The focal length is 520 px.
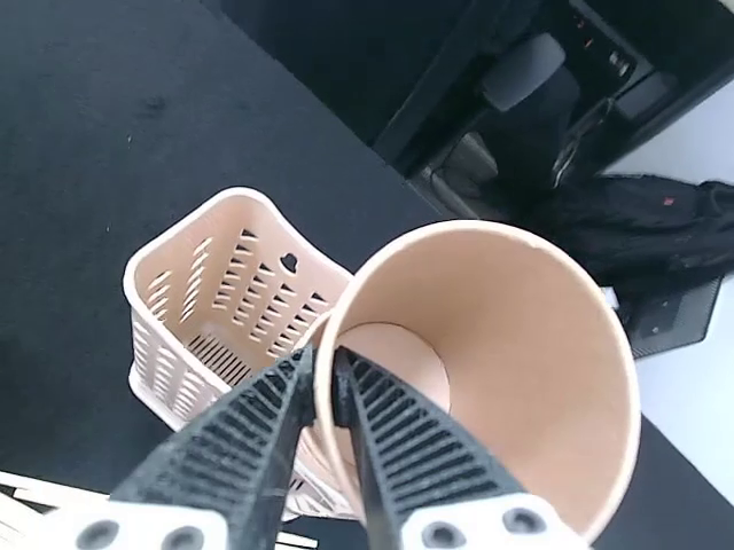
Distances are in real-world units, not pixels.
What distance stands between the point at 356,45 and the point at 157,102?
341mm

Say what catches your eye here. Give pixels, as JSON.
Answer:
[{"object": "paper cup", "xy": [493, 378]}, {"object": "basket", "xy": [162, 331]}]

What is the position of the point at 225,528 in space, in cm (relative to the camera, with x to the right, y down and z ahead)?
(-1.9, 3.6, 7.3)

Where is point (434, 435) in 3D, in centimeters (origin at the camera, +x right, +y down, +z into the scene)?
(1.3, 3.0, 9.5)

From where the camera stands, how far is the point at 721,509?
0.463m

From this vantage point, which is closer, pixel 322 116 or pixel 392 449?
pixel 392 449

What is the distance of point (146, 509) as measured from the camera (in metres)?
0.075

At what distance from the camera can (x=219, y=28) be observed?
44.7cm

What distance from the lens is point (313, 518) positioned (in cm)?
33.3

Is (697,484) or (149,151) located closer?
(149,151)

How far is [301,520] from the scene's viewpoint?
1.082 ft

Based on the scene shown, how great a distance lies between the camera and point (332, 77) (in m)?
0.709

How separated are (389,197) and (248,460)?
371 millimetres

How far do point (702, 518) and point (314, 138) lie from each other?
0.470m

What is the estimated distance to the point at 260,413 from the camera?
10.1 centimetres

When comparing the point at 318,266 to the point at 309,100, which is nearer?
the point at 318,266

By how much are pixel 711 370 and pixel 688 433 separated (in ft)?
0.341

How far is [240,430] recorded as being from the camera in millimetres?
97
